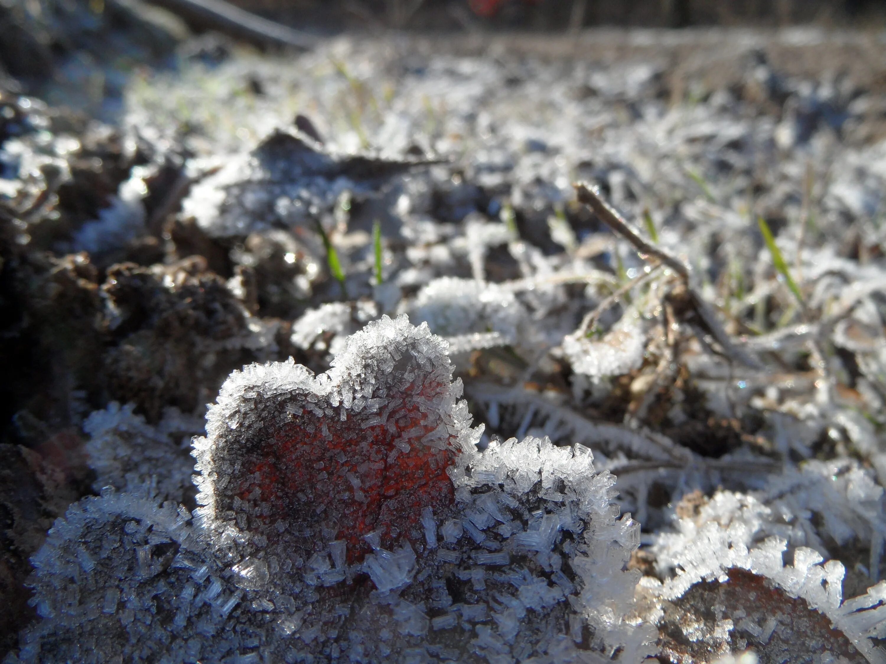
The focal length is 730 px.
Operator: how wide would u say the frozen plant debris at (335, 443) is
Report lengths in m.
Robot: 0.02 metres
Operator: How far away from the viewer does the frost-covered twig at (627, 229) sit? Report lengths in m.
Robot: 0.11 metres
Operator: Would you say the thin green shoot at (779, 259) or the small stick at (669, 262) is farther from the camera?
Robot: The thin green shoot
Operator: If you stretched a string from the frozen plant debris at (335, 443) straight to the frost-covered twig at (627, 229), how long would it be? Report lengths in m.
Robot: 0.05 metres
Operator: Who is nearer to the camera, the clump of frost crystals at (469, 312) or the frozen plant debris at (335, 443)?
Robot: The frozen plant debris
